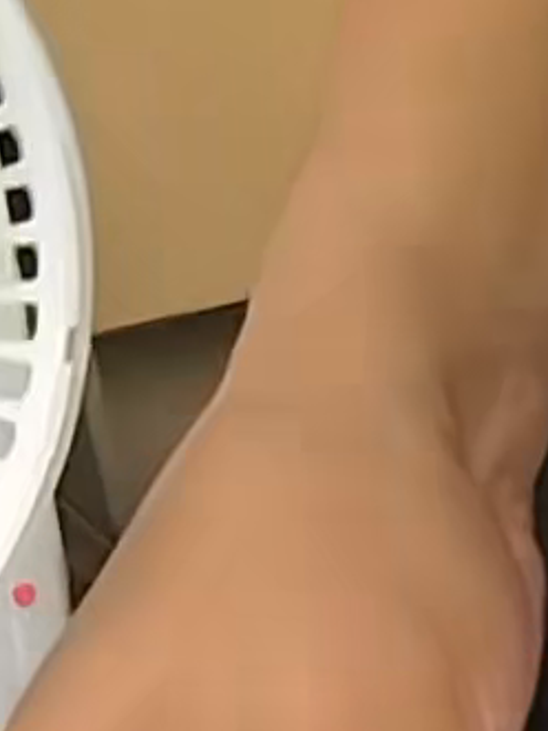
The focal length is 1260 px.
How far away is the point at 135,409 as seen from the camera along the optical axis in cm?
51.5

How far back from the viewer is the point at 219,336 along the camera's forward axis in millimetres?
509

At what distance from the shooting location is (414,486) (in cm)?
15.7

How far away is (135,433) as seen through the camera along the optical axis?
0.520 metres

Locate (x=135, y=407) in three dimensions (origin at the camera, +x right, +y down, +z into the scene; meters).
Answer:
(-0.056, 0.017, 0.515)

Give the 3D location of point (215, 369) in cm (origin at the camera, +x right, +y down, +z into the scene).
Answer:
(-2.4, 0.1, 51.5)

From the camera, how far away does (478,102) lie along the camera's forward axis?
25.9 cm

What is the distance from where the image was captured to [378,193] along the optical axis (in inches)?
8.54

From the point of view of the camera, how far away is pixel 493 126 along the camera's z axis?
10.18 inches

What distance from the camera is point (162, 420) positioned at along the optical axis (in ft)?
1.703

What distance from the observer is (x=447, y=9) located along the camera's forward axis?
0.274m

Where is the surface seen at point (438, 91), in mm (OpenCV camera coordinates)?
(34, -56, 259)
